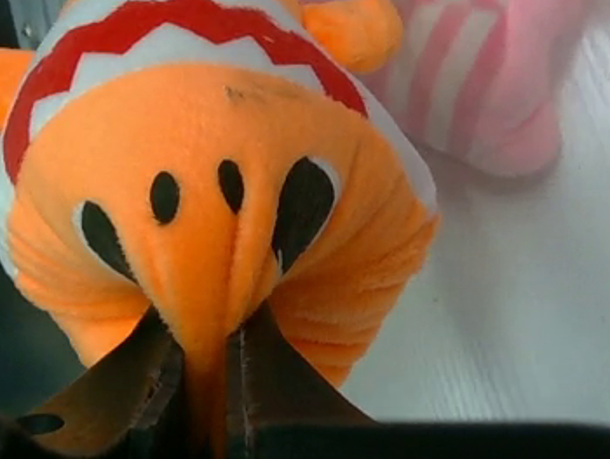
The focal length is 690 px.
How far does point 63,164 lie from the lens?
0.116 meters

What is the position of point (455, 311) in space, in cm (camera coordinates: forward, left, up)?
(32.5, -6.8, -3.7)

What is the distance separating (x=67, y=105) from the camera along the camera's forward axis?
0.392ft

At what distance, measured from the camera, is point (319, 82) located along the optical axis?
5.20 inches

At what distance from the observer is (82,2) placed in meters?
0.146

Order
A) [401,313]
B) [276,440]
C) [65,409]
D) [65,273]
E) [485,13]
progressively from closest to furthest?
[276,440]
[65,409]
[65,273]
[485,13]
[401,313]

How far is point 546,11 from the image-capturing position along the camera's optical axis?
10.21 inches

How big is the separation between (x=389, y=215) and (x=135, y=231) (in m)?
0.054

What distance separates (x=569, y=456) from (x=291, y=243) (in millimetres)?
87

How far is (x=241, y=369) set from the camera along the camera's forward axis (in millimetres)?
92

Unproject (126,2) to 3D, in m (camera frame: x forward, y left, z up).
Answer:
(0.136, 0.036, 0.046)

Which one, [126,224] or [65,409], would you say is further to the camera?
[126,224]

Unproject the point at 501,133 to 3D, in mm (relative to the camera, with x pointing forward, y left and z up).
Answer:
(273, -75, 37)

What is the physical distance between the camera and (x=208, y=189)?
0.363 ft

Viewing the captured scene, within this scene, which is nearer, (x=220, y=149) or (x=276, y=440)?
(x=276, y=440)

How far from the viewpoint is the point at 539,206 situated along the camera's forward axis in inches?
12.25

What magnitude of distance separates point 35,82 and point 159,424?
0.085 m

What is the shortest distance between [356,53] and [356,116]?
6.3 centimetres

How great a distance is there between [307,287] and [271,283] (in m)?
0.022

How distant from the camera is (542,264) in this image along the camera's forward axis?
0.311 meters

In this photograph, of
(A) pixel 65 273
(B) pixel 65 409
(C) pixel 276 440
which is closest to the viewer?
(C) pixel 276 440

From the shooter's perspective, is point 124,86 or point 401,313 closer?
point 124,86

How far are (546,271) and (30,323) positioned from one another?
0.310 m
